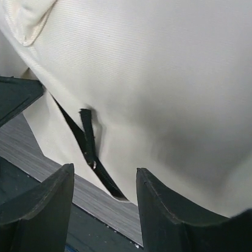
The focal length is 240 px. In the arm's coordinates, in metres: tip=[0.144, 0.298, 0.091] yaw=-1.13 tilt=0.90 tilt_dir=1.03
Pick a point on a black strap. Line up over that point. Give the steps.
Black strap: at (89, 144)
Where the gripper would land: (129, 162)
Offset right in the image ~ -0.032 m
Offset up in the image ~ 0.012 m
Image right, in the arm's axes = (cos(yaw), sin(yaw)) = (cos(-1.13), sin(-1.13)) = (0.427, -0.904)
Image up, in the arm's axes = (-sin(yaw), cos(yaw)) = (0.904, 0.427)
Move = offset right * image right + offset up * image up = -0.032 * (0.427, -0.904) + 0.012 * (0.904, 0.427) = (-0.003, 0.034) m
Target = tip + move = (0.144, 0.298) + (-0.003, 0.034) = (0.141, 0.332) m
Length of the move = sqrt((-0.003)**2 + 0.034**2) = 0.034 m
Lined up before moving (within 0.02 m)? 0.034 >= 0.02, so no
